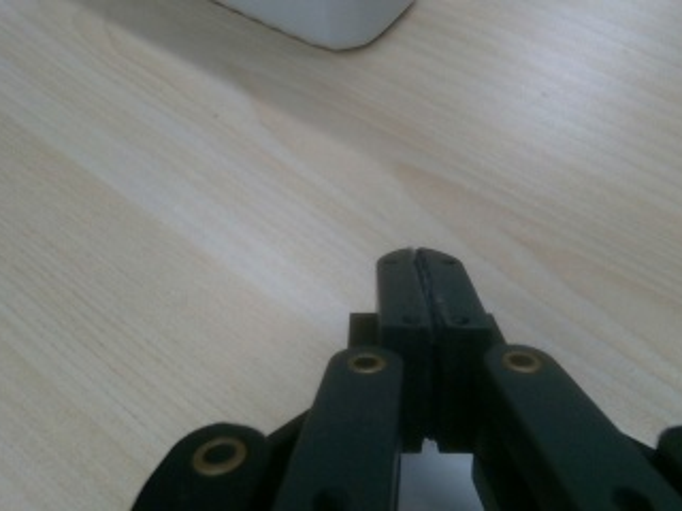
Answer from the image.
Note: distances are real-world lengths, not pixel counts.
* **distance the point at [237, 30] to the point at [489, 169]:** 0.127 m.
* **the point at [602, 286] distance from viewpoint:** 0.146 m.
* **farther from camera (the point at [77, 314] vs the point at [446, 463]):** The point at [77, 314].
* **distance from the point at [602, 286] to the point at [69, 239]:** 0.178 m.
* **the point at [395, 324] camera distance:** 0.078 m.
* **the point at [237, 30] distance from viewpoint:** 0.207 m.
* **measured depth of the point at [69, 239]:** 0.162 m.
